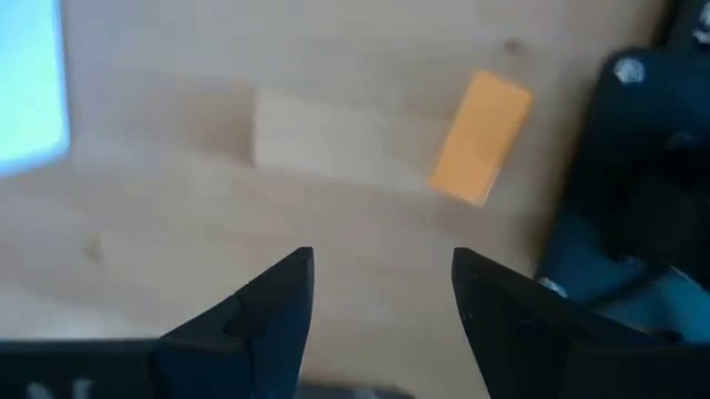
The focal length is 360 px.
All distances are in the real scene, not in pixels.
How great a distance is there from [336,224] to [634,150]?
0.156 meters

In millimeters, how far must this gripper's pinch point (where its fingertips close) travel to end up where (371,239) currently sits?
117

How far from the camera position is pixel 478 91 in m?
0.181

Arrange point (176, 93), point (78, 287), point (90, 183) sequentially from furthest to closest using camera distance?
point (78, 287) > point (90, 183) > point (176, 93)

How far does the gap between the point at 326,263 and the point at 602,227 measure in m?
0.156

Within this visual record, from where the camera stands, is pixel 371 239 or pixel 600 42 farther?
pixel 371 239

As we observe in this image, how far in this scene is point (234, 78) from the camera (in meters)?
0.207

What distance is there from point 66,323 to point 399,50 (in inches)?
13.85

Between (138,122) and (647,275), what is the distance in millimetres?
299

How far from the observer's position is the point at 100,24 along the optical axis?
0.690 ft

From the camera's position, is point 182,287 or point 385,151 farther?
point 182,287

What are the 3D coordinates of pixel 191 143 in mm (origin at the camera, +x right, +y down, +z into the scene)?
(-103, -35, 225)

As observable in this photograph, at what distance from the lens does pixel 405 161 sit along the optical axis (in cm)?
20.6

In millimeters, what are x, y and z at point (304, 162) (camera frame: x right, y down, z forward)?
(-30, -22, 217)

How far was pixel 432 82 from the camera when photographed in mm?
190

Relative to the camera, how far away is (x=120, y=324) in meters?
0.295

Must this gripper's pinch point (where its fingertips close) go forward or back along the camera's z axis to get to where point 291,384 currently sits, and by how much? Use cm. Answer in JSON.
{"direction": "back", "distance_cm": 3.3}

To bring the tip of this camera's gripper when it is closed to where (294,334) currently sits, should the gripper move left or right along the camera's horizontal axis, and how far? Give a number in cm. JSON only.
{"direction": "left", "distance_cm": 2.3}

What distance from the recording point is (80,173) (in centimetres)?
24.9

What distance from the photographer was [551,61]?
0.175 meters

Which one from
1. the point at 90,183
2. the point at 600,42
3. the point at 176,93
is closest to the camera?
the point at 600,42

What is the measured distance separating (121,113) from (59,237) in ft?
0.414

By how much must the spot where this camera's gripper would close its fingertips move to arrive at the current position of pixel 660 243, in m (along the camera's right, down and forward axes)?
(0.101, -0.002, 0.019)

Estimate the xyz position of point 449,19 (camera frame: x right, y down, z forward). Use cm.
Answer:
(4.8, -9.1, 17.9)

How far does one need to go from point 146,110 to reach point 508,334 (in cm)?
23.5

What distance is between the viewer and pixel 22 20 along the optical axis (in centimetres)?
20.9

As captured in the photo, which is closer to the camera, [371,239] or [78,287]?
[371,239]
